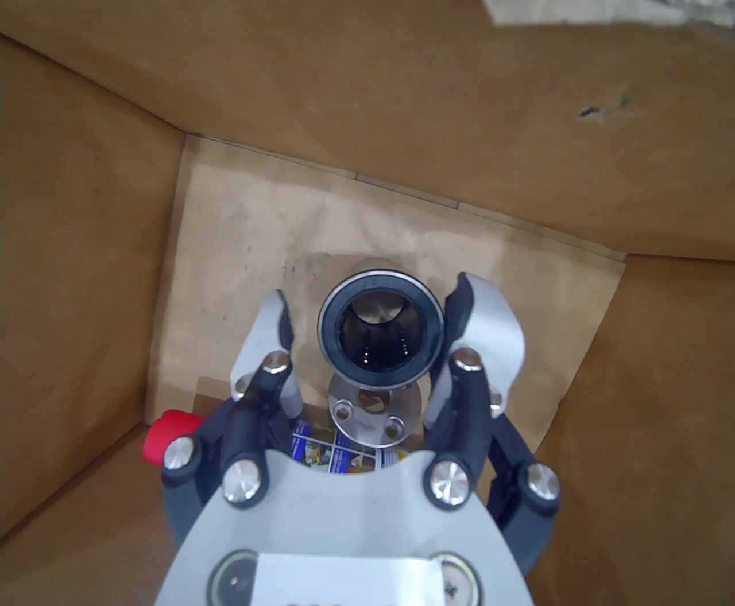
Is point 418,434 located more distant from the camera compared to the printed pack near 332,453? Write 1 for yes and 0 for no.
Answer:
1
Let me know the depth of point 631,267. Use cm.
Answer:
15.6 cm
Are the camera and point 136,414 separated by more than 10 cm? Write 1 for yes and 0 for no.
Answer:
1
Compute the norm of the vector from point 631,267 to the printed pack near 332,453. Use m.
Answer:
0.211 m
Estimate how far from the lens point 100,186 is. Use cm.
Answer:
12.3 cm
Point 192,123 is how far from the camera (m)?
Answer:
0.141 m
